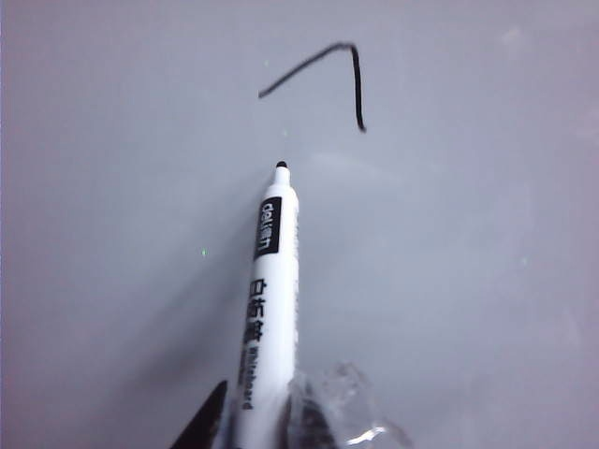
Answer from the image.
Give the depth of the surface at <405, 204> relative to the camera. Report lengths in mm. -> about 178 millimeters
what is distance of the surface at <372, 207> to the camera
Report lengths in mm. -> about 183 millimeters
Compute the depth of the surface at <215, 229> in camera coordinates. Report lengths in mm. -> about 211 millimeters
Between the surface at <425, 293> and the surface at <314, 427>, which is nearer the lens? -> the surface at <314, 427>
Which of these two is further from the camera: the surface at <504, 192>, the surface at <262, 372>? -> the surface at <504, 192>
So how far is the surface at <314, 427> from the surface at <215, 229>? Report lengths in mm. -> about 143 millimeters
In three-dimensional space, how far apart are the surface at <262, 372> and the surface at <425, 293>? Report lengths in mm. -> about 109 millimeters
